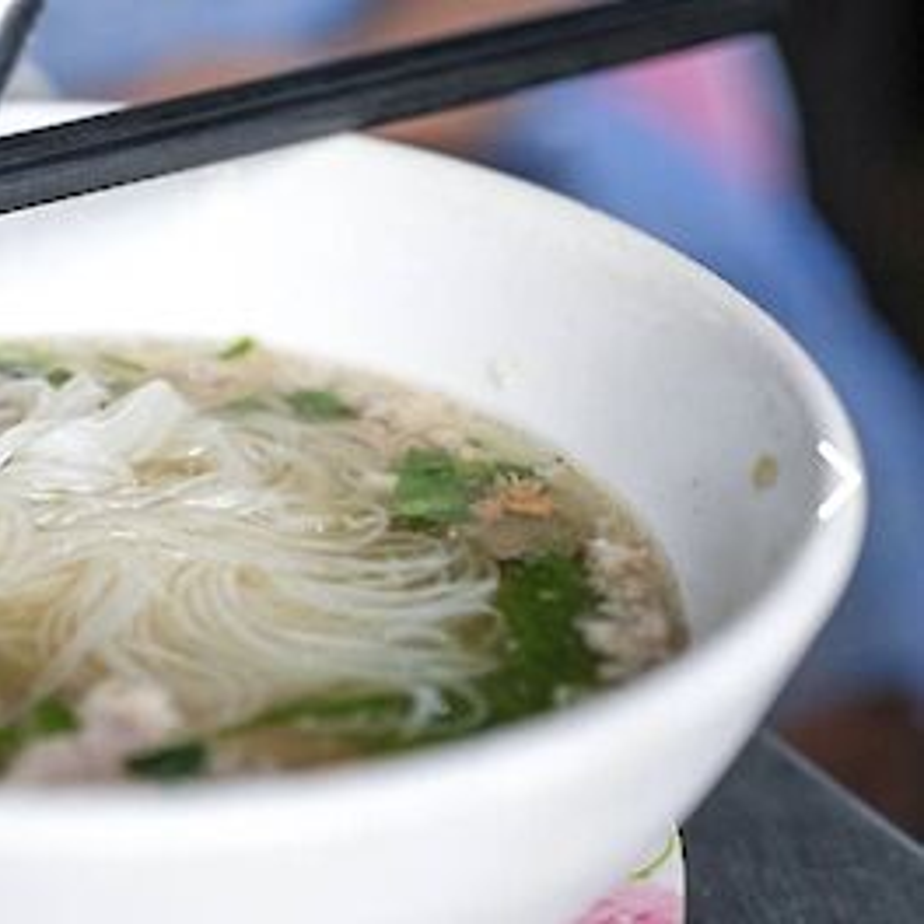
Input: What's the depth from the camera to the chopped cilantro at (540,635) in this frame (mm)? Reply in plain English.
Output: The camera is separated from the chopped cilantro at (540,635) by 393 millimetres.
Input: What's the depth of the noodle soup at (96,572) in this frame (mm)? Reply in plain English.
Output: The camera is separated from the noodle soup at (96,572) by 402 millimetres.
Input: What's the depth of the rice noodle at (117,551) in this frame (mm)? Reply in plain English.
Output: The camera is separated from the rice noodle at (117,551) by 408 millimetres.
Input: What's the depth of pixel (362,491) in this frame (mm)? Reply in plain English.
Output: The camera is separated from pixel (362,491) by 428 millimetres.
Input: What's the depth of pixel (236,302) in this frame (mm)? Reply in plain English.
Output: The camera is separated from pixel (236,302) by 462 millimetres.
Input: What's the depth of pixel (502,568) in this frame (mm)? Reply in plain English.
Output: The camera is separated from pixel (502,568) by 408 millimetres.
